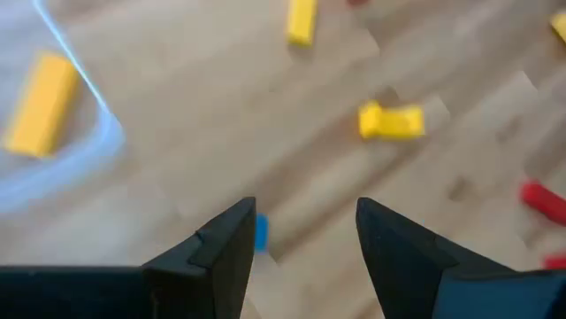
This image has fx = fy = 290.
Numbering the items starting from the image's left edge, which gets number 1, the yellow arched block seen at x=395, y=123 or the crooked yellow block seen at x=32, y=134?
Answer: the crooked yellow block
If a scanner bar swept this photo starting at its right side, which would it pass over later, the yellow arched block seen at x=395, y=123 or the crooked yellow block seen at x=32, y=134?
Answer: the crooked yellow block
